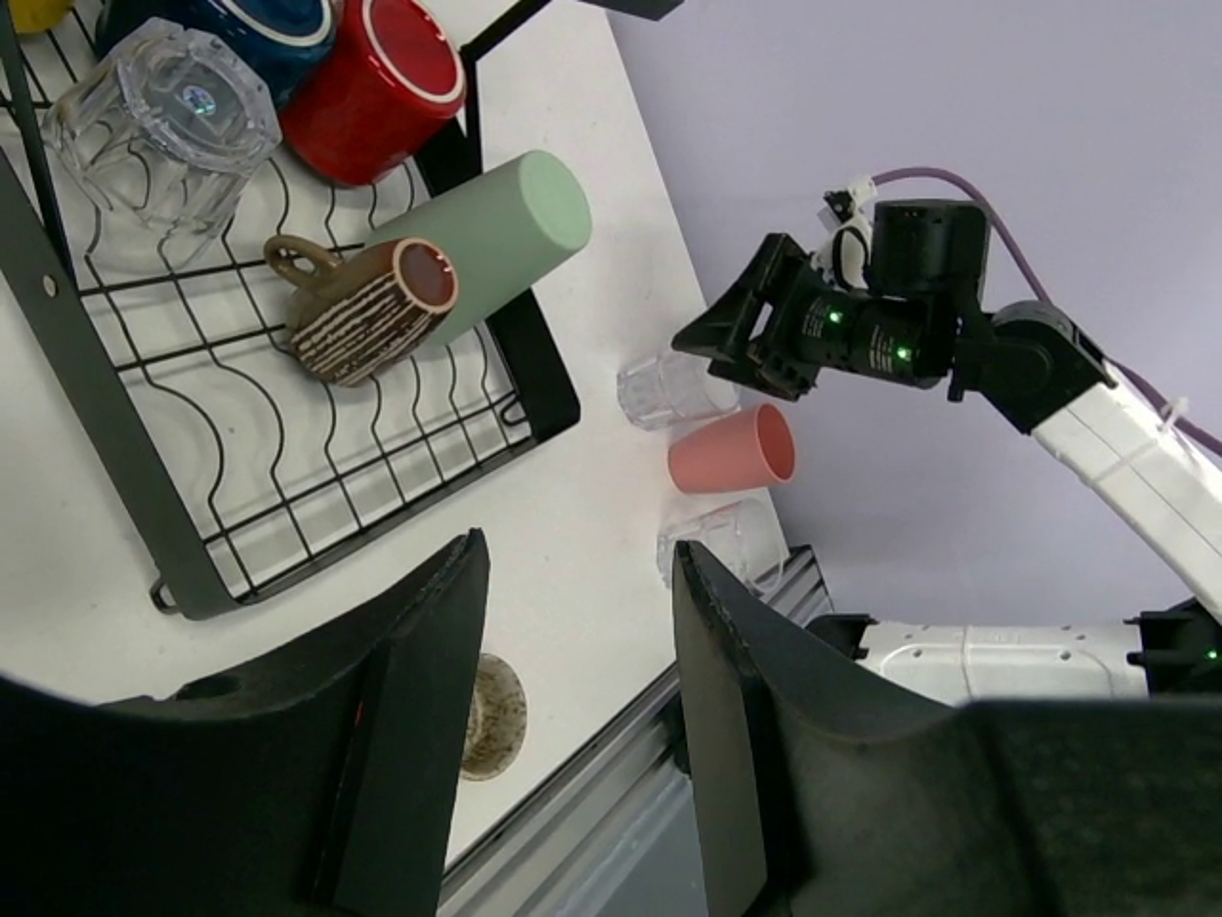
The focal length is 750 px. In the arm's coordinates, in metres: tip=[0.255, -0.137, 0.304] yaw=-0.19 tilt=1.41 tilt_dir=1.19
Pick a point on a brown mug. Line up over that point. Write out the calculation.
Brown mug: at (363, 310)
Going straight down, the gripper lands at: (83, 686)
Gap right in the image ≈ 0.050 m
Gap up in the image ≈ 0.186 m
Image right, in the arm's axes = (cos(yaw), sin(yaw)) = (cos(-0.19), sin(-0.19)) = (0.982, -0.189)
Image up, in the arm's axes = (-sin(yaw), cos(yaw)) = (0.189, 0.982)
Move = gap right * image right + gap up * image up = 0.050 * (0.982, -0.189) + 0.186 * (0.189, 0.982) = (0.084, 0.173) m
New position = tip + move = (0.255, -0.137) + (0.084, 0.173) = (0.339, 0.036) m
Distance to move = sqrt(0.084^2 + 0.173^2) = 0.192 m
Lined up before moving (within 0.02 m)? 0.192 >= 0.02, so no
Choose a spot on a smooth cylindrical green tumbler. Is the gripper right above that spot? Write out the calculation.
Smooth cylindrical green tumbler: at (506, 228)
Going straight down, the gripper lands at: (83, 686)
Gap right in the image ≈ 0.098 m
Gap up in the image ≈ 0.246 m
Image right, in the arm's axes = (cos(yaw), sin(yaw)) = (cos(-0.19), sin(-0.19)) = (0.982, -0.189)
Image up, in the arm's axes = (-sin(yaw), cos(yaw)) = (0.189, 0.982)
Move = gap right * image right + gap up * image up = 0.098 * (0.982, -0.189) + 0.246 * (0.189, 0.982) = (0.143, 0.223) m
New position = tip + move = (0.255, -0.137) + (0.143, 0.223) = (0.398, 0.086) m
Distance to move = sqrt(0.143^2 + 0.223^2) = 0.265 m
Lined up (within 0.02 m)? 0.265 >= 0.02, so no
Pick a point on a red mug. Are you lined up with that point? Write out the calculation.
Red mug: at (388, 86)
Going straight down, the gripper lands at: (83, 686)
Gap right in the image ≈ 0.027 m
Gap up in the image ≈ 0.315 m
Image right, in the arm's axes = (cos(yaw), sin(yaw)) = (cos(-0.19), sin(-0.19)) = (0.982, -0.189)
Image up, in the arm's axes = (-sin(yaw), cos(yaw)) = (0.189, 0.982)
Move = gap right * image right + gap up * image up = 0.027 * (0.982, -0.189) + 0.315 * (0.189, 0.982) = (0.086, 0.304) m
New position = tip + move = (0.255, -0.137) + (0.086, 0.304) = (0.341, 0.167) m
Distance to move = sqrt(0.086^2 + 0.304^2) = 0.316 m
Lined up (within 0.02 m)? 0.316 >= 0.02, so no
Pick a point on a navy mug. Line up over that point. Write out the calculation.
Navy mug: at (281, 39)
Going straight down, the gripper lands at: (83, 686)
Gap right in the image ≈ -0.032 m (as if seen from straight overhead; perspective puts the point's pixel right of the landing spot)
Gap up in the image ≈ 0.284 m
Image right, in the arm's axes = (cos(yaw), sin(yaw)) = (cos(-0.19), sin(-0.19)) = (0.982, -0.189)
Image up, in the arm's axes = (-sin(yaw), cos(yaw)) = (0.189, 0.982)
Move = gap right * image right + gap up * image up = -0.032 * (0.982, -0.189) + 0.284 * (0.189, 0.982) = (0.022, 0.285) m
New position = tip + move = (0.255, -0.137) + (0.022, 0.285) = (0.277, 0.148) m
Distance to move = sqrt(0.022^2 + 0.285^2) = 0.286 m
Lined up before moving (within 0.02 m)? 0.286 >= 0.02, so no
